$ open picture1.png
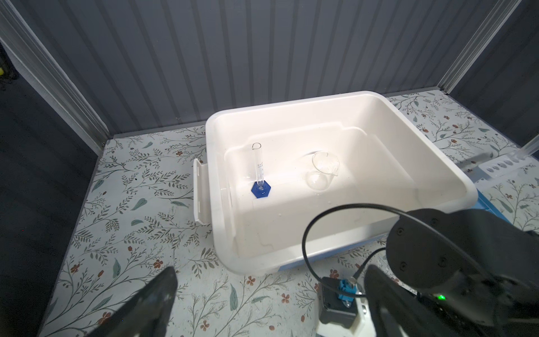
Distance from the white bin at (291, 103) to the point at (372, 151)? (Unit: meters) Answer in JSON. {"result_m": 0.192}
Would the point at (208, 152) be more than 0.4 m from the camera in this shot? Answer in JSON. {"result": false}
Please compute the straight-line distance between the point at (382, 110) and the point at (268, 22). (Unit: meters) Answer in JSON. {"result_m": 0.327}
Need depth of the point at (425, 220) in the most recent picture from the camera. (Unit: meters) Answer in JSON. {"result_m": 0.145}
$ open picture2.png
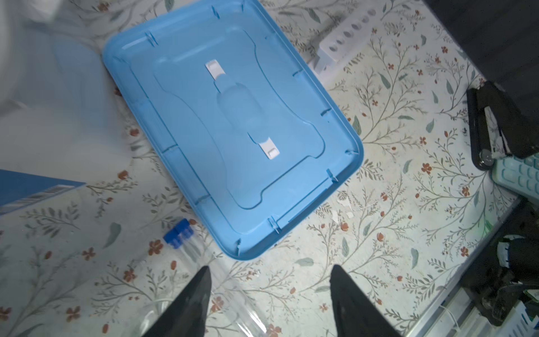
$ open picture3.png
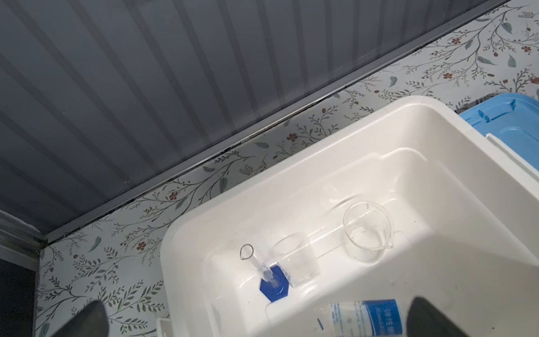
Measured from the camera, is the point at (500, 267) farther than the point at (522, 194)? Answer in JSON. {"result": true}
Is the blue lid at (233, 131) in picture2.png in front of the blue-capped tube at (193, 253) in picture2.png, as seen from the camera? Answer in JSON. {"result": false}
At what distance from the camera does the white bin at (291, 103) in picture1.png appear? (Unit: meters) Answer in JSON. {"result_m": 0.332}
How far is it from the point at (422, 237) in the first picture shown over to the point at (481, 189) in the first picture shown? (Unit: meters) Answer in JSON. {"result_m": 0.483}
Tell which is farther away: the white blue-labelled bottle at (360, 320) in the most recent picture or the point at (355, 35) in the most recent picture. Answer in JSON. {"result": "point at (355, 35) in the most recent picture"}
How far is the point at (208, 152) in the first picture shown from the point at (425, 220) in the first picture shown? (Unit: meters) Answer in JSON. {"result_m": 0.241}
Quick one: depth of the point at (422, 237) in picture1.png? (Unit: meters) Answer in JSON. {"result_m": 0.142}
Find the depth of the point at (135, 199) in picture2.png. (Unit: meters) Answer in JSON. {"result_m": 0.232}
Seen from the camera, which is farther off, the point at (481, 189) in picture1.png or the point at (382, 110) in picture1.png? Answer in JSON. {"result": "point at (481, 189) in picture1.png"}
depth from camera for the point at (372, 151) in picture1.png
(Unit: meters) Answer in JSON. {"result_m": 0.382}
